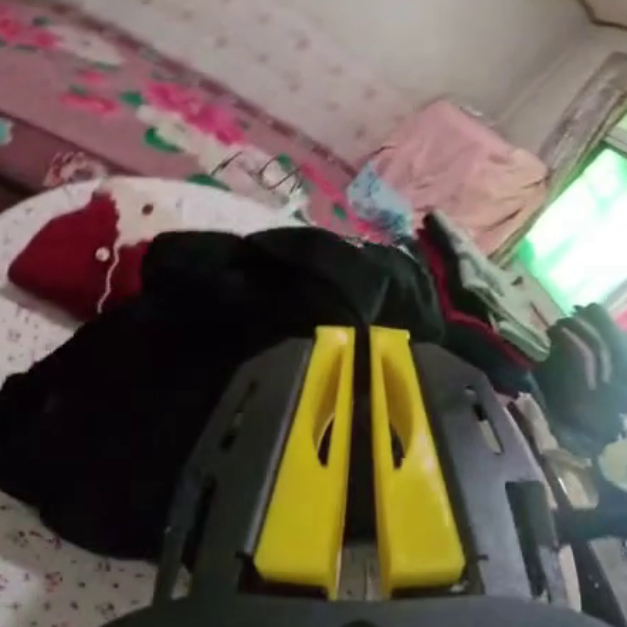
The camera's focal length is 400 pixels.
| the point at <447, 477> depth from viewpoint | 7 cm |
| the point at <559, 34> camera range | 208 cm |
| measured depth of the point at <565, 111> | 195 cm |
| the point at <366, 170> depth from viewpoint | 219 cm |
